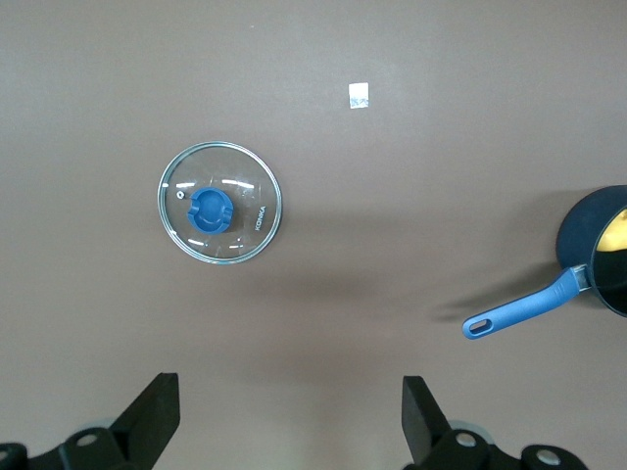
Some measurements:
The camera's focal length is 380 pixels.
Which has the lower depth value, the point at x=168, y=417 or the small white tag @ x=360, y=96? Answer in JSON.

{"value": "point at x=168, y=417"}

